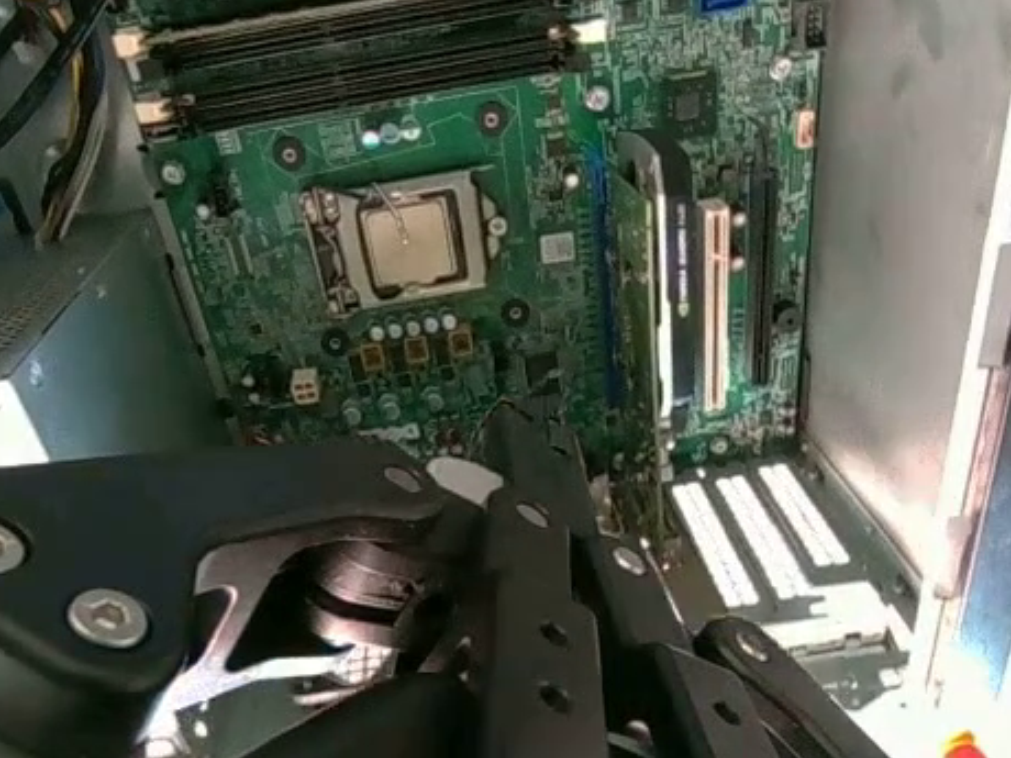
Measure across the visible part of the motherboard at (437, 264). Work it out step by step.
Physical size ~ 24.9 cm
Edge pixels: (183, 264), (805, 264)
Apparent size = 805 - 183 = 622 px
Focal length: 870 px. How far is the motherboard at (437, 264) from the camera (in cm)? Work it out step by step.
Distance from the camera = focal length * physical size / apparent size = 870 * 24.9 / 622 = 34.8 cm
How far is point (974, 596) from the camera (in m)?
0.25
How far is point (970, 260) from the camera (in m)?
0.25
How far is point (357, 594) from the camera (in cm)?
11.3
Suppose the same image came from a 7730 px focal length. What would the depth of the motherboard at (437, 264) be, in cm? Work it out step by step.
Distance from the camera = focal length * physical size / apparent size = 7730 * 24.9 / 622 = 309.4 cm
